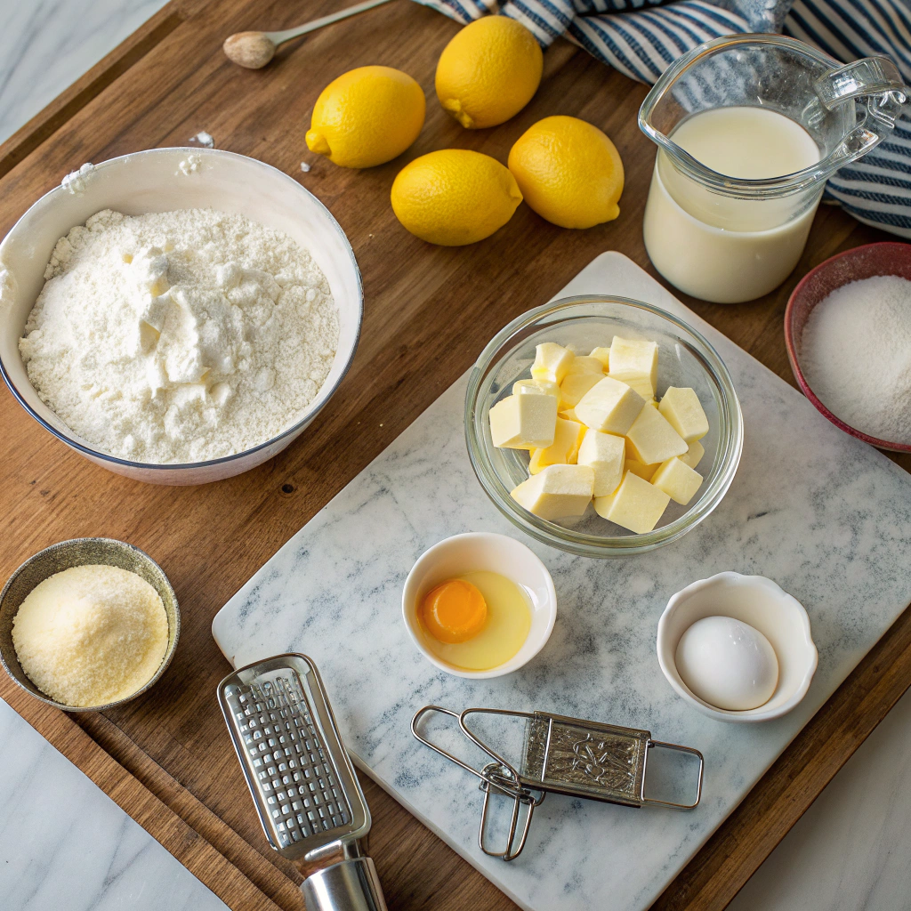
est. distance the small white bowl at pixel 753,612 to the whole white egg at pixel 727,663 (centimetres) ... 4.2
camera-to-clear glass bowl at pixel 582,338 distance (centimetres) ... 76.3
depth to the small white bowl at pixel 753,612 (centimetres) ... 71.4
